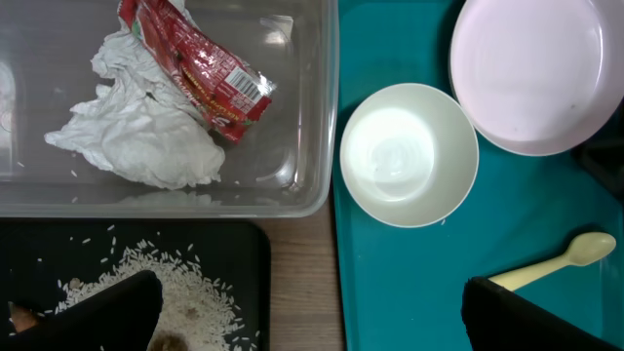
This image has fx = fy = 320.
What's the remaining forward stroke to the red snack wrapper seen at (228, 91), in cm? 19.5 centimeters.
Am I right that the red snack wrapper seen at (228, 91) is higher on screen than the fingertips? Yes.
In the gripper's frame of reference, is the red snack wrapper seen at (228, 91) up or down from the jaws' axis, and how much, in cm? Up: 2.1 centimeters.
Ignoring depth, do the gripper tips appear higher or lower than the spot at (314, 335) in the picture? Higher.
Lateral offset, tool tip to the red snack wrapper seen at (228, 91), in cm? Left: 7.0 centimeters.
